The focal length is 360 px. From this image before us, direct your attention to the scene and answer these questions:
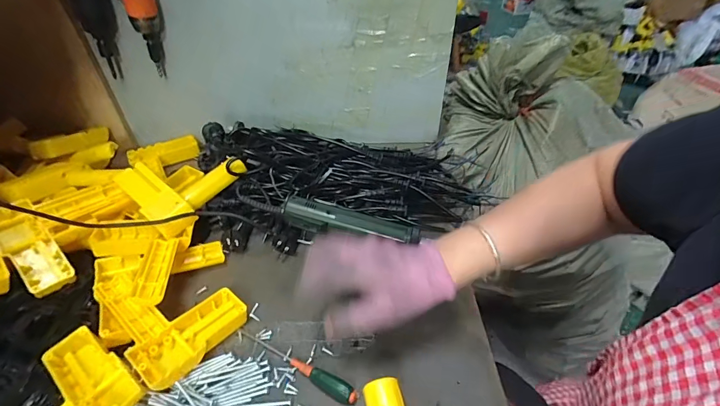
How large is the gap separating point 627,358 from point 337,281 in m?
0.220

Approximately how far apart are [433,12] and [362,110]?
0.770 feet

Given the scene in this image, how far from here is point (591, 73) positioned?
2.176 m

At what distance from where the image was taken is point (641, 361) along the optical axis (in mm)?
227

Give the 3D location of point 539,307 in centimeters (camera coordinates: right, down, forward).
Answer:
(38.5, 22.5, 78.3)

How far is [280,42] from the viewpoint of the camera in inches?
23.58

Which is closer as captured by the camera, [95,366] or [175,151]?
[95,366]

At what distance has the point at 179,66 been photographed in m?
0.623

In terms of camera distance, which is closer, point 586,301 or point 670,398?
point 670,398

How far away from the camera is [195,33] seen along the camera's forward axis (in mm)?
598

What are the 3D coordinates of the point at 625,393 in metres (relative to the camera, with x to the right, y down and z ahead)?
(0.165, 0.118, 0.227)

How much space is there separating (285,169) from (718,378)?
52.0 centimetres

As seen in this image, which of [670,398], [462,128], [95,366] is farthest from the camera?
[462,128]

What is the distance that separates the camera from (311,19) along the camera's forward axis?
0.573m

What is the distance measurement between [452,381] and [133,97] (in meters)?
0.679

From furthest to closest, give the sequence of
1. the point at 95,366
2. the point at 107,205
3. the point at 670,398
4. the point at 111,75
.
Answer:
the point at 111,75
the point at 107,205
the point at 95,366
the point at 670,398

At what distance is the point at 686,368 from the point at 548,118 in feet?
1.822

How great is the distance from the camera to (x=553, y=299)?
0.754 metres

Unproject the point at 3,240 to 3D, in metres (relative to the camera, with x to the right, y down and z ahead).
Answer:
(-0.427, 0.045, 0.437)

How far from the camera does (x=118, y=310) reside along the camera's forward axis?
0.399 m

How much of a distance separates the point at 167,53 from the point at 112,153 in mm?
192

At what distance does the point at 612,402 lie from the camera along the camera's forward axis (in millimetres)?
235

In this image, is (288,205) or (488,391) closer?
(488,391)
